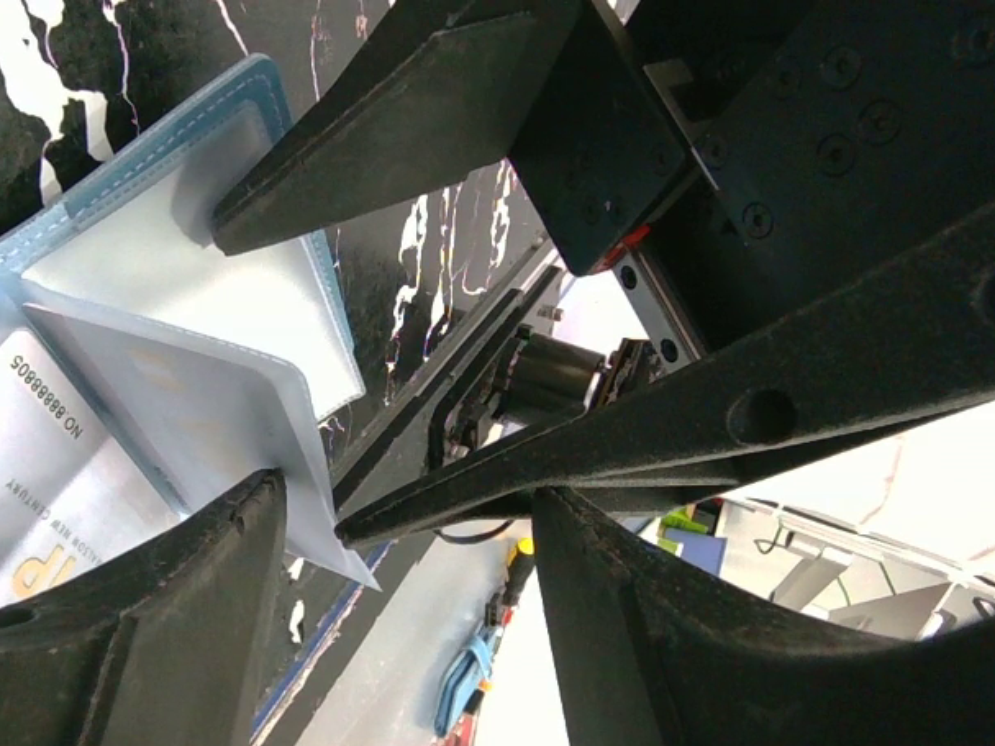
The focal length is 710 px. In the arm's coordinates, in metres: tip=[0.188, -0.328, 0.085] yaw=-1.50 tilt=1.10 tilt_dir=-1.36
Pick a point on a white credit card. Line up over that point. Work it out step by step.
White credit card: pixel (17, 500)
Spot straight below the gripper: (136, 377)
Offset right in the image: about -0.044 m
Offset up in the image: about 0.009 m (as if seen from straight overhead; perspective puts the point's pixel below the landing spot)
Image right, in the arm's axes = (cos(yaw), sin(yaw)) = (cos(-1.50), sin(-1.50)) = (0.071, -0.997)
Image up, in the arm's axes = (-sin(yaw), cos(yaw)) = (0.997, 0.071)
Move = offset right * image right + offset up * image up = -0.044 * (0.071, -0.997) + 0.009 * (0.997, 0.071) = (0.006, 0.045) m
New position = tip + move = (0.188, -0.328) + (0.006, 0.045) = (0.194, -0.283) m
Length of the move = sqrt(0.006^2 + 0.045^2) = 0.045 m
Lined up before moving (within 0.02 m)? 0.045 >= 0.02, so no
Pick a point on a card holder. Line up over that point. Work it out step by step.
Card holder: pixel (190, 340)
Spot straight below the gripper: (136, 377)
Offset right in the image: about -0.019 m (as if seen from straight overhead; perspective puts the point's pixel right of the landing spot)
Offset up in the image: about 0.040 m
Image right, in the arm's axes = (cos(yaw), sin(yaw)) = (cos(-1.50), sin(-1.50)) = (0.071, -0.997)
Image up, in the arm's axes = (-sin(yaw), cos(yaw)) = (0.997, 0.071)
Move = offset right * image right + offset up * image up = -0.019 * (0.071, -0.997) + 0.040 * (0.997, 0.071) = (0.039, 0.022) m
New position = tip + move = (0.188, -0.328) + (0.039, 0.022) = (0.227, -0.306) m
Length of the move = sqrt(0.039^2 + 0.022^2) = 0.045 m
Lined up before moving (within 0.02 m)? 0.045 >= 0.02, so no
